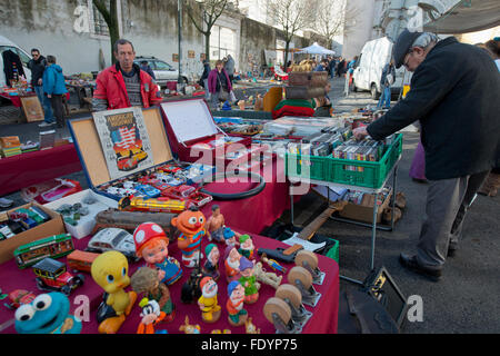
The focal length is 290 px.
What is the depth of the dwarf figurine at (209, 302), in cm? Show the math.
Edges: (205, 276), (212, 322)
Actual span ≈ 17.0 cm
Span in pixels = √((212 − 205)² + (322 − 276)²) = 47 px
Depth = focal length × actual span ÷ span in pixels = 290 × 17.0 ÷ 47 = 104.9 cm
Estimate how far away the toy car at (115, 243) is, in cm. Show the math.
Edges: (87, 246), (138, 258)
Actual span ≈ 25.3 cm
Span in pixels = √((138 − 87)² + (258 − 246)²) = 52 px
Depth = focal length × actual span ÷ span in pixels = 290 × 25.3 ÷ 52 = 141.1 cm
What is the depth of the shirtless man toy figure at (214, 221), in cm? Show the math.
Edges: (217, 204), (214, 240)
Actual span ≈ 19.3 cm
Span in pixels = √((217 − 214)² + (240 − 204)²) = 36 px
Depth = focal length × actual span ÷ span in pixels = 290 × 19.3 ÷ 36 = 155.5 cm
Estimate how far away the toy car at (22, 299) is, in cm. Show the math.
Edges: (4, 305), (33, 292)
Actual span ≈ 11.8 cm
Span in pixels = √((33 − 4)² + (305 − 292)²) = 32 px
Depth = focal length × actual span ÷ span in pixels = 290 × 11.8 ÷ 32 = 106.9 cm
